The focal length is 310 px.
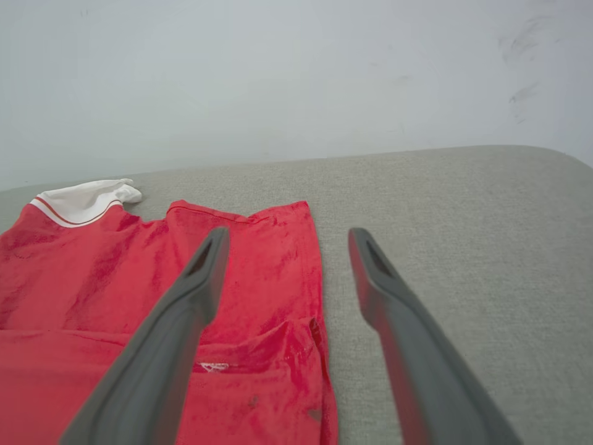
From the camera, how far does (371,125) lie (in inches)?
23.06

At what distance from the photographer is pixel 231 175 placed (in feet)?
1.456

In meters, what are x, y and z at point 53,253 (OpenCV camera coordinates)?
(-0.268, 0.034, 0.317)

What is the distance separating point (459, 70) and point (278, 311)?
525mm

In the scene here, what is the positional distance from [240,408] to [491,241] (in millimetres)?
248

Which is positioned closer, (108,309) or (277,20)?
(108,309)

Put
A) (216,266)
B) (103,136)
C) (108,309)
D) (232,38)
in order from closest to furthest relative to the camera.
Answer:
(216,266)
(108,309)
(232,38)
(103,136)

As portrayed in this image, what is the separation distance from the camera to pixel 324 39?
50.7 centimetres

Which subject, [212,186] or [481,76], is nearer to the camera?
[212,186]

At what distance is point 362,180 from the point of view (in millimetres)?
386

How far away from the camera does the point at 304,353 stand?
18.7 centimetres

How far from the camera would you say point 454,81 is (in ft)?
1.729

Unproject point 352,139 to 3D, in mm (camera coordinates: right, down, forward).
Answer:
(111, -167, 605)

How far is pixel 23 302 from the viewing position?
27.0 centimetres

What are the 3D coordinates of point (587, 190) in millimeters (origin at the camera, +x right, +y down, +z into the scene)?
(320, -35, 329)

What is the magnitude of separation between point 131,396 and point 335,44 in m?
0.575

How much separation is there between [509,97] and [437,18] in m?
0.194

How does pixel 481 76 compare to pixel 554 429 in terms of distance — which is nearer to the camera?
pixel 554 429

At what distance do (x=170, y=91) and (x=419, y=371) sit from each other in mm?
650

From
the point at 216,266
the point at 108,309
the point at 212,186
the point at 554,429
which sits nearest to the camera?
the point at 216,266

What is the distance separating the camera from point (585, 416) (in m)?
0.167

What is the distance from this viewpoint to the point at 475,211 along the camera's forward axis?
1.020 ft

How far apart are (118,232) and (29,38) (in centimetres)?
52.8
